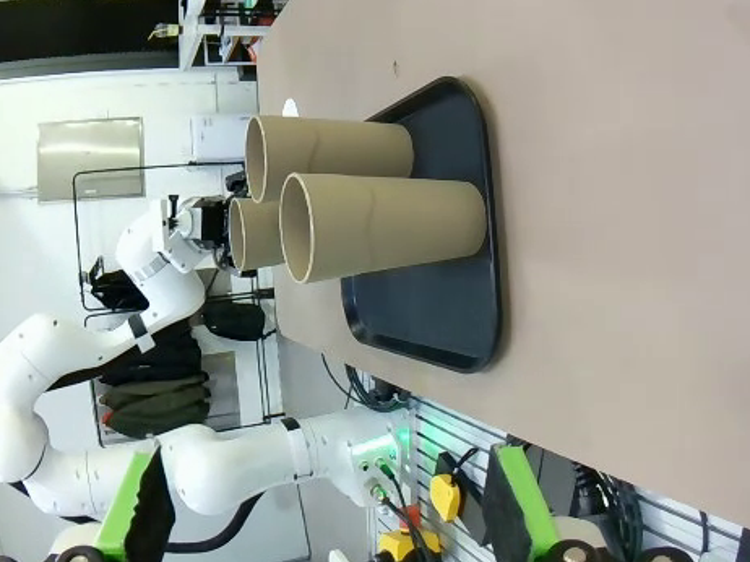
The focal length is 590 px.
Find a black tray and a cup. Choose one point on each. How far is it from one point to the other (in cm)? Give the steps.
Black tray: pixel (435, 312), depth ~ 57.6 cm
Cup: pixel (284, 145), depth ~ 54.2 cm
Difference across the image ~ 21.6 cm
Depth difference = 57.6 - 54.2 = 3.4 cm
Distance = sqrt(difference across the image**2 + depth difference**2) = sqrt(21.6**2 + 3.4**2) = 21.9 cm
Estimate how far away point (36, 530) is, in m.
3.845
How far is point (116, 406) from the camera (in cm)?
381.9
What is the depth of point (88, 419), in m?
3.977
